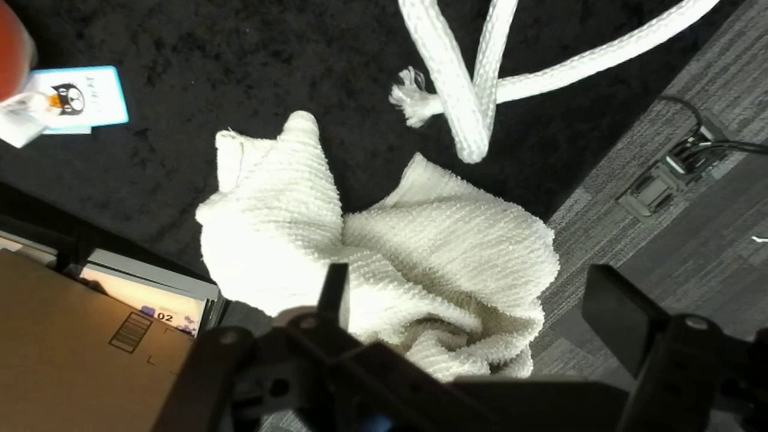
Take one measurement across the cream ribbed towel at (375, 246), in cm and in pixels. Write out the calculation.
True size ≈ 21.9 cm
Opposite edges: (218, 187), (541, 308)
Size in the image = sqrt((541 - 218)^2 + (308 - 187)^2) = 345 px
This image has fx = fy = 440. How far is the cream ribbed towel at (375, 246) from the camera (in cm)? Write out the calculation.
Distance = focal length * true size / size in the image = 440 * 21.9 / 345 = 27.9 cm
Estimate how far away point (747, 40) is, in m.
1.106
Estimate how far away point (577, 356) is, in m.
1.583
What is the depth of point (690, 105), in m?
1.180
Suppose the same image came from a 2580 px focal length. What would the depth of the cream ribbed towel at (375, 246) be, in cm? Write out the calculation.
Distance = focal length * true size / size in the image = 2580 * 21.9 / 345 = 163.8 cm
